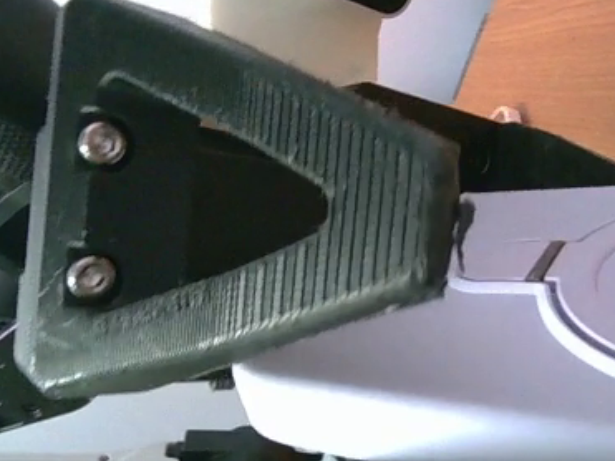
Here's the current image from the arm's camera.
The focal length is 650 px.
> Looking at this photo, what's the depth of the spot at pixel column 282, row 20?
about 159 millimeters
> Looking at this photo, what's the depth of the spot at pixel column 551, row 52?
about 428 millimeters
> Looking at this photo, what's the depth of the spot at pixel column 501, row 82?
about 490 millimeters
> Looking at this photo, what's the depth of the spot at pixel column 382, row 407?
about 82 millimeters
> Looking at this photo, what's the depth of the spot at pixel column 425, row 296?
about 65 millimeters
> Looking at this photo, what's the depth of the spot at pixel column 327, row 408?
about 88 millimeters
